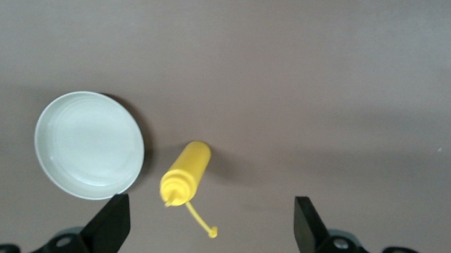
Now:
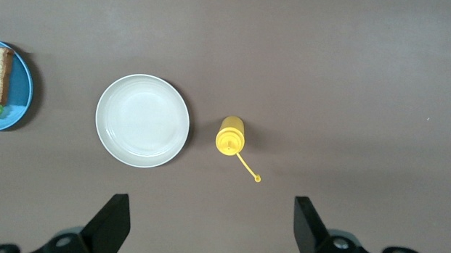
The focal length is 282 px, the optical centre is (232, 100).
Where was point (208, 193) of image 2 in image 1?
[171, 228]
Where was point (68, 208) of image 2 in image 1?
[13, 240]
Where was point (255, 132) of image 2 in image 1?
[224, 160]
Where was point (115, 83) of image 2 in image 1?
[54, 101]
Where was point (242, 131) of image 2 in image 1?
[198, 170]
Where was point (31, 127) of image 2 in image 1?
out of view
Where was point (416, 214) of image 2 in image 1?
out of view
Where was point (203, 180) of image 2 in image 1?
[165, 214]
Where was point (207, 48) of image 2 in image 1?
[165, 59]
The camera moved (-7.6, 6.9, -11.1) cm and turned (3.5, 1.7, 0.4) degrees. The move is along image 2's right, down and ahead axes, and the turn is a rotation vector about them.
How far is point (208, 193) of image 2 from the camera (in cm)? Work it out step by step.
Same point in image 1: (171, 228)
Lens distortion: small
With the camera's turn undone = (171, 228) rotated by (-3.5, -1.7, -0.4) degrees = (161, 251)
Shift in y = 251 - 193 = 58 px
Pixels from centre = 251 - 100 = 151 px
Depth = (focal length · move down - pixels from centre · move ahead) / shift = (282 · 6.9 - 151 · (-11.1)) / 58 = (1945.8 - (-1676.1)) / 58 = 3621.9 / 58 = 62.4 cm
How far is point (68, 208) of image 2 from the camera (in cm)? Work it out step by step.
Same point in image 1: (13, 240)
Lens distortion: small
With the camera's turn undone = (13, 240) rotated by (-3.5, -1.7, -0.4) degrees = (-7, 268)
Shift in x = -7 - 68 = -75 px
Pixels from centre = -7 - 232 = -239 px
Depth = (focal length · move right - pixels from centre · move ahead) / shift = (282 · (-7.6) - (-239) · (-11.1)) / (-75) = (-2143.2 - 2652.9) / (-75) = -4796.1 / (-75) = 63.9 cm
